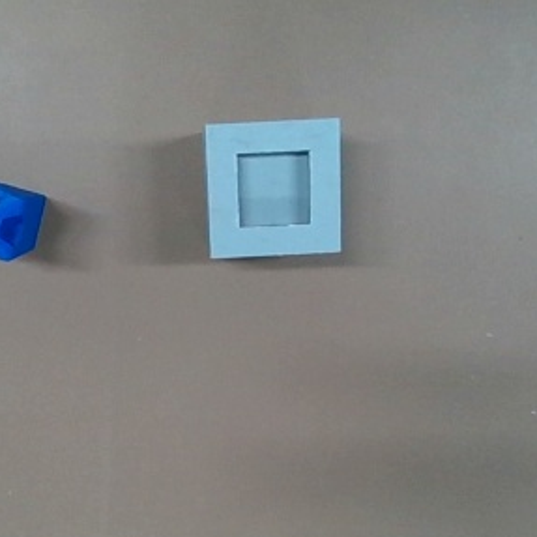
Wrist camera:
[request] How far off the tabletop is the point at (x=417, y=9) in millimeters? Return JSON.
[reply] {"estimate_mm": 0}
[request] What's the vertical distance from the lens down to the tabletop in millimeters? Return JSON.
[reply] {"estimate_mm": 578}
